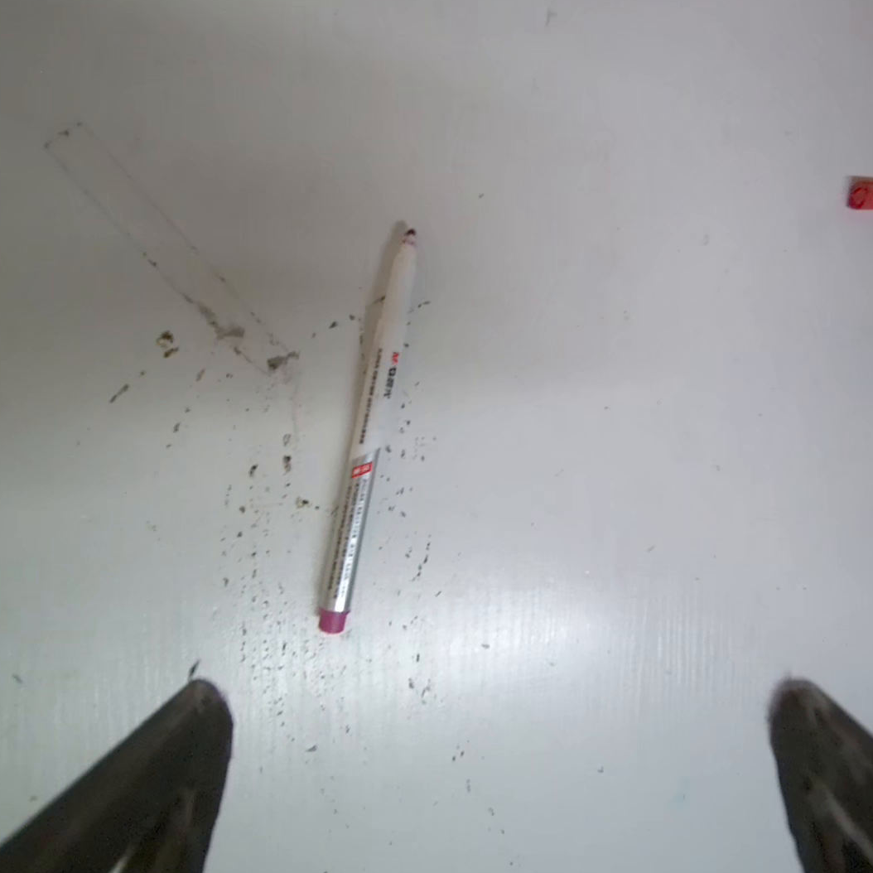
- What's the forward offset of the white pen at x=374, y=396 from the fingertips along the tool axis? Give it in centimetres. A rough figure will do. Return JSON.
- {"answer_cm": 11}
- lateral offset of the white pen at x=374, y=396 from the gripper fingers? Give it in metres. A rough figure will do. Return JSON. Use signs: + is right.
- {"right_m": -0.04}
